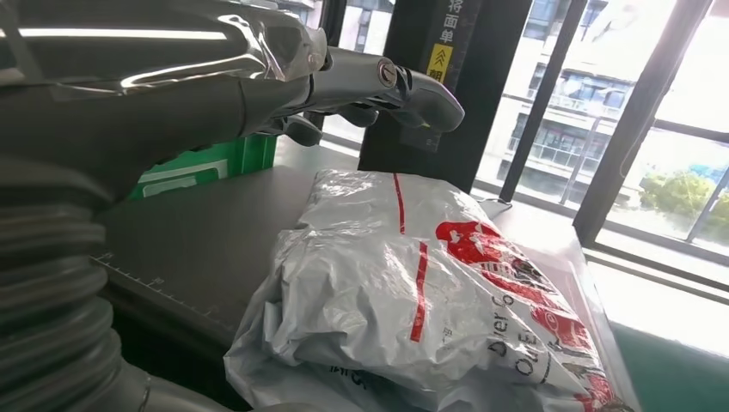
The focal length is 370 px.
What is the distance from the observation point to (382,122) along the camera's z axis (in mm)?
464

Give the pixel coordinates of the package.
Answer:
[413, 301]
